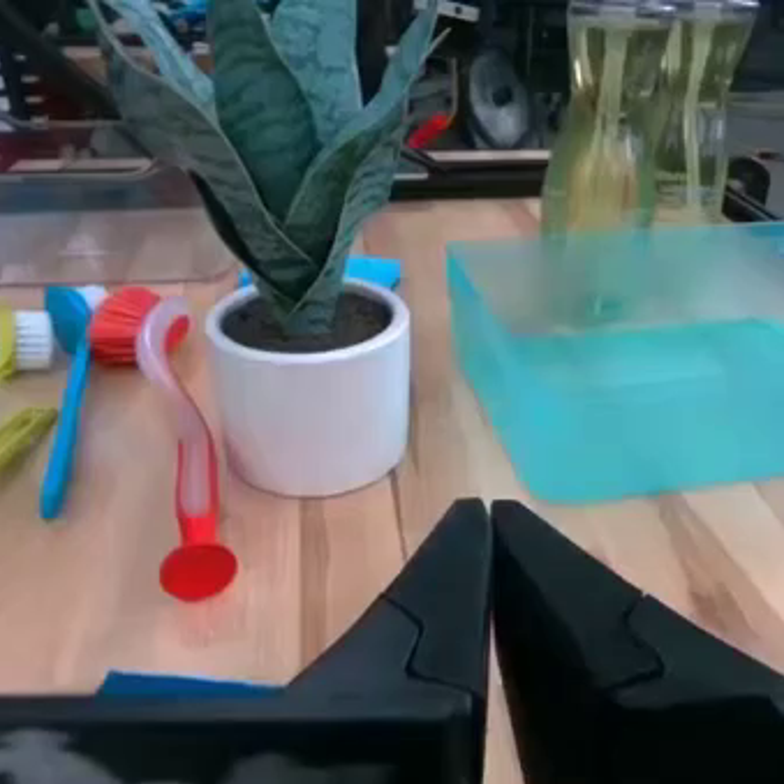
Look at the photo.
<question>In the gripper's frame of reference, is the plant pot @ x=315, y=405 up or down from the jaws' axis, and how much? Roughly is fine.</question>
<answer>Down 57 mm</answer>
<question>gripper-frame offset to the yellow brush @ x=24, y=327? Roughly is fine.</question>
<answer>Left 249 mm; down 51 mm; forward 328 mm</answer>
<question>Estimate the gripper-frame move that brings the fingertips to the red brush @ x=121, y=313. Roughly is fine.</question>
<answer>Left 199 mm; down 48 mm; forward 348 mm</answer>
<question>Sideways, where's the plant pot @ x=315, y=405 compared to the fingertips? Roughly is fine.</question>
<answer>Left 62 mm</answer>
